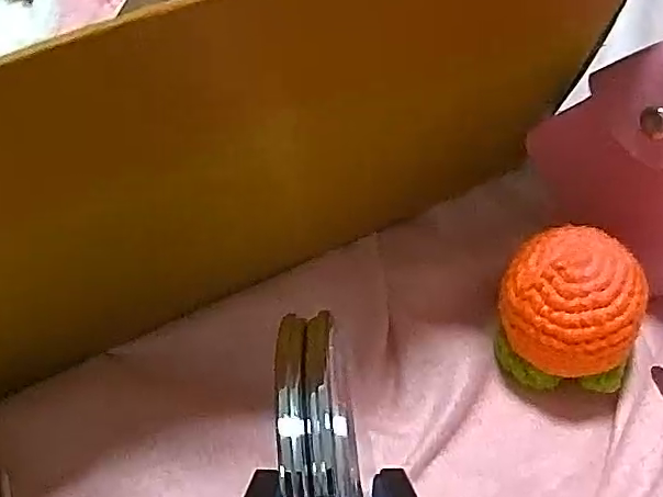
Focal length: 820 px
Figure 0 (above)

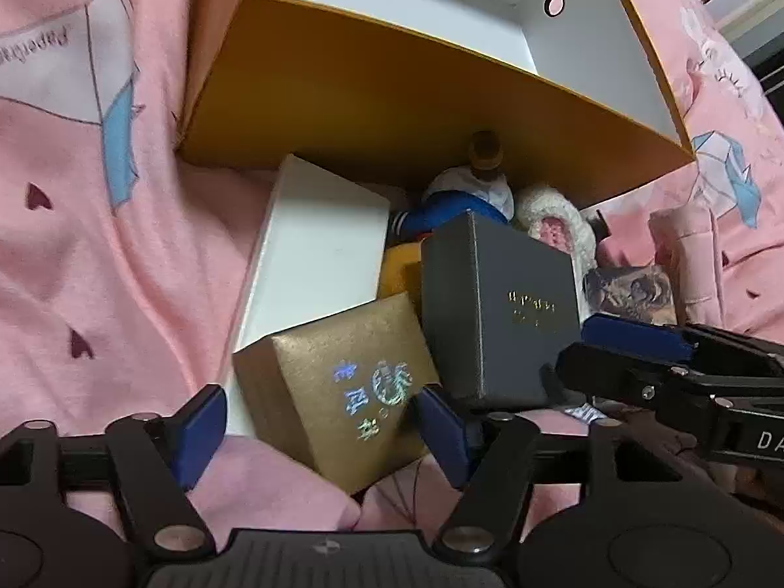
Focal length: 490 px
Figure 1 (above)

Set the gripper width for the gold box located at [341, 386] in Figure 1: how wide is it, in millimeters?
67 millimeters
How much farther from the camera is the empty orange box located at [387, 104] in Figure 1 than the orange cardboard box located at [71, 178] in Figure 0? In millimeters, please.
48 millimeters
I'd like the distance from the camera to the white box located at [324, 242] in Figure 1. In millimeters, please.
224 millimeters
